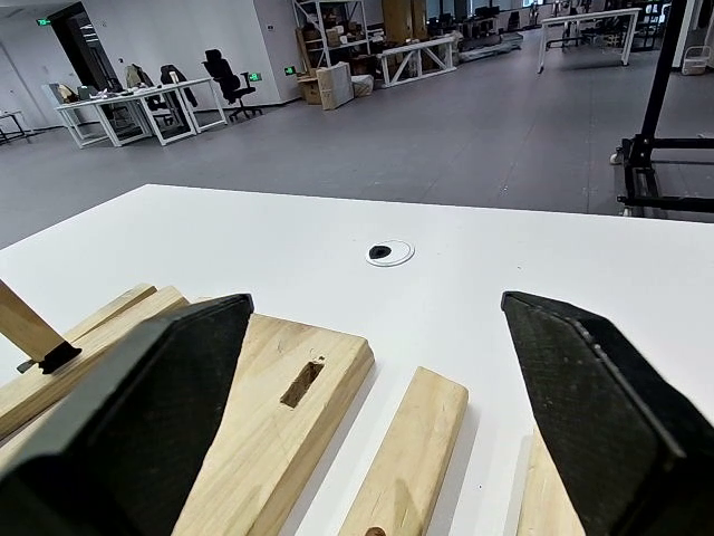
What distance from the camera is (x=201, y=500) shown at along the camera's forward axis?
0.572ft

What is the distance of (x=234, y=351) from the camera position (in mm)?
92

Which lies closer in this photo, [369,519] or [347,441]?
[369,519]

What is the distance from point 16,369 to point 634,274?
0.562m

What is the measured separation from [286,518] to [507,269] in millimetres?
273

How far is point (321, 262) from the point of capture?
40.2 centimetres

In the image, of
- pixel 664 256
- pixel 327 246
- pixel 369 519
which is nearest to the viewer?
pixel 369 519

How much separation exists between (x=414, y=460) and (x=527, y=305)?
0.126 metres

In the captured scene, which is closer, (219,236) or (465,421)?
(465,421)

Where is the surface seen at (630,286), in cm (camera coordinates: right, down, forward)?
(22.1, 0.2, 28.7)

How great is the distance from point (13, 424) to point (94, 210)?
2.046ft

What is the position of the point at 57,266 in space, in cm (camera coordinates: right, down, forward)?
(-48.9, -2.9, 53.0)

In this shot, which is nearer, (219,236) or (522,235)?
(522,235)

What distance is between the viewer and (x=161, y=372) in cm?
6.2

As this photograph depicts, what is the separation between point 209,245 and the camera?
0.497m

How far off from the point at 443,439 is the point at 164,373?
0.536ft

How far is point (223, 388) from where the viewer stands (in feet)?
0.272

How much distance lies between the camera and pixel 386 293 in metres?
0.336

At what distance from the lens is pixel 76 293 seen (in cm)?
44.9

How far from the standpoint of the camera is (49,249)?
1.939ft

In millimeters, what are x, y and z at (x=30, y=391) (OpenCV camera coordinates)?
(-269, 85, 266)

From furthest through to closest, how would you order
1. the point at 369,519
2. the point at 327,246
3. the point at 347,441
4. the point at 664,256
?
the point at 327,246 > the point at 664,256 > the point at 347,441 > the point at 369,519

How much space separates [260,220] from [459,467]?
458 millimetres
